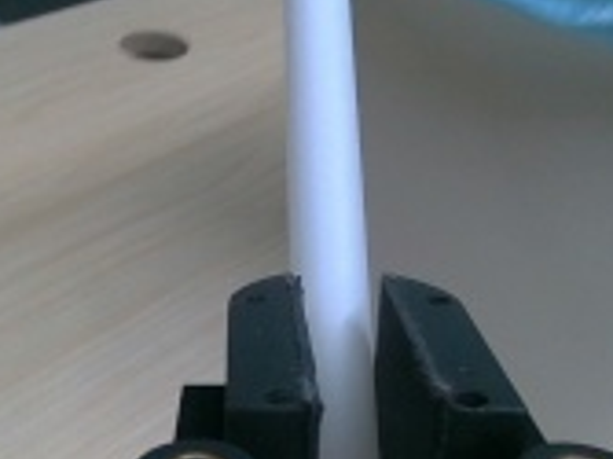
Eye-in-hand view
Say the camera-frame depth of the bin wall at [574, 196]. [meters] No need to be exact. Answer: 0.26 meters
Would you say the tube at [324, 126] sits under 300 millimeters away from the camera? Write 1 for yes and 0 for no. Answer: 1
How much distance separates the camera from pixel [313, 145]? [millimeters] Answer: 135 millimeters
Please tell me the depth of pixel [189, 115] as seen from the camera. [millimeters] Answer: 509 millimeters
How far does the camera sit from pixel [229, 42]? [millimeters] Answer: 604 millimeters
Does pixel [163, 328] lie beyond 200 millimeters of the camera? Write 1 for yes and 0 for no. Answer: 1
